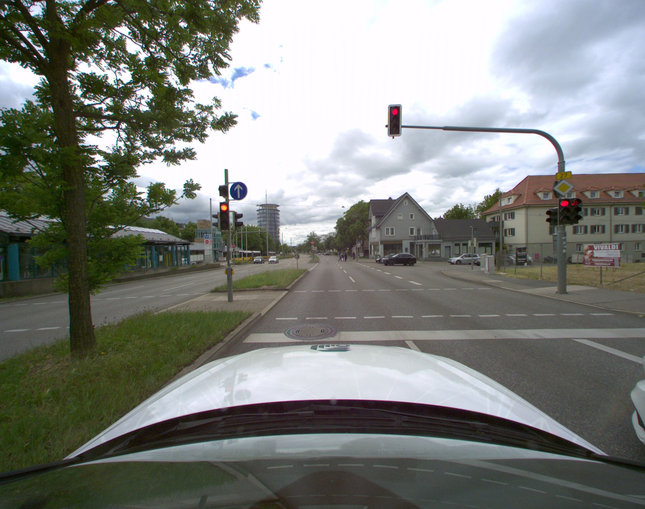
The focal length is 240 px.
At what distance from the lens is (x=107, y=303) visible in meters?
8.76

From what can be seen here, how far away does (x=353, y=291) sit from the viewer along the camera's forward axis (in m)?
9.64

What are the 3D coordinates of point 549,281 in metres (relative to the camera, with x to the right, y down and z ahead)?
(9.64, 1.23, 10.44)

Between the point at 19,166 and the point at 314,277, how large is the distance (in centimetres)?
1329

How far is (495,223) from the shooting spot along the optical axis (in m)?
44.0

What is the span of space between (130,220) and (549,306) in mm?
9748

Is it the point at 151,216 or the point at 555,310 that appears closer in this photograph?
the point at 151,216

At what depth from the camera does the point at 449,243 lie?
130ft

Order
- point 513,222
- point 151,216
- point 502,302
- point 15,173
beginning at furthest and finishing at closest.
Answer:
point 513,222, point 502,302, point 151,216, point 15,173

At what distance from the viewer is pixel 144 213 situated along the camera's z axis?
4097mm

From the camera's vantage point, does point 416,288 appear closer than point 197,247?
Yes

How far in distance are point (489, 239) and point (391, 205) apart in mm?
17768

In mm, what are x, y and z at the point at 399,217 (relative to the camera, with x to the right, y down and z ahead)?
(13113, -6293, 43639)

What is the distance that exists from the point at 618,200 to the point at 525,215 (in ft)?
47.9

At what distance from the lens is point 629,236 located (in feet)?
130

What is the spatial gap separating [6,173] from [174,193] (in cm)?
173

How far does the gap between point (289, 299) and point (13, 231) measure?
47.8ft

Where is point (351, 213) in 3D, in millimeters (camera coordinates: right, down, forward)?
(6305, -9867, 61197)

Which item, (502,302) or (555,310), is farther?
(502,302)

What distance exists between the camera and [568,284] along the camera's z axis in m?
9.58

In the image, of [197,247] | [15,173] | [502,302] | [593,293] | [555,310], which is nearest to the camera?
[15,173]

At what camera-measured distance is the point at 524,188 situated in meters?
42.6

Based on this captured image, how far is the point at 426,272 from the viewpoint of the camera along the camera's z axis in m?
18.6
